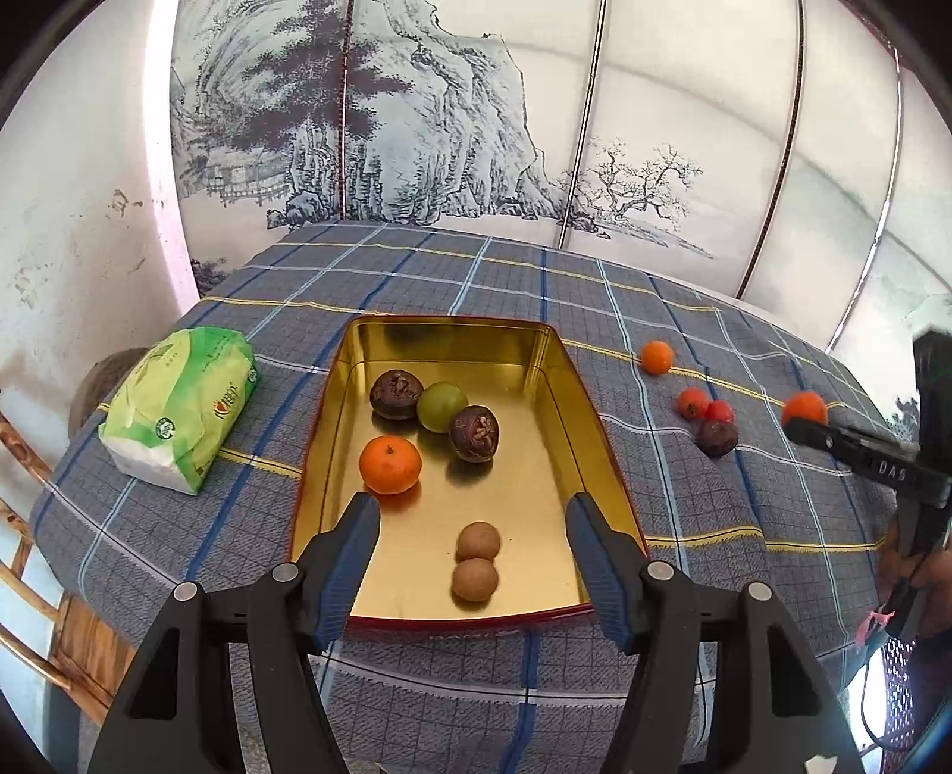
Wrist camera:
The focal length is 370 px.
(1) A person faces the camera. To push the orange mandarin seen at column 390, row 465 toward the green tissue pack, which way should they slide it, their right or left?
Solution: Right.
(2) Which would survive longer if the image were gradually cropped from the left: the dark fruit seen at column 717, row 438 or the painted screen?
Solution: The dark fruit.
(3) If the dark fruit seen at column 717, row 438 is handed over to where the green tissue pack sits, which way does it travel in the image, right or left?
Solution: Left.
